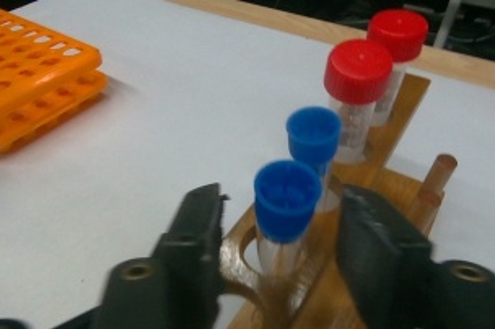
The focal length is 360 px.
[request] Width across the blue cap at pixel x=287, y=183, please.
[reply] 1.2 centimetres
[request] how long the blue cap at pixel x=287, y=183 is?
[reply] 1.8 centimetres
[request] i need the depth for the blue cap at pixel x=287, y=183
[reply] 7.6 centimetres
